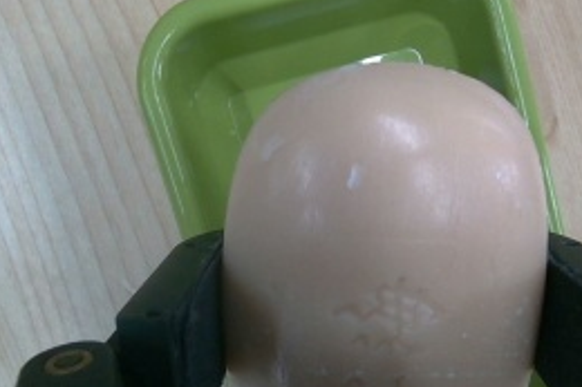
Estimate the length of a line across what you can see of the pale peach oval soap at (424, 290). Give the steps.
Real size ≈ 5.5 cm
Opposite edges: (224, 290), (540, 290)
Apparent size = 540 − 224 = 316 px
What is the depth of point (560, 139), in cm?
15.6
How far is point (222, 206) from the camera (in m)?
0.127
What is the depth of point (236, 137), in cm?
13.7
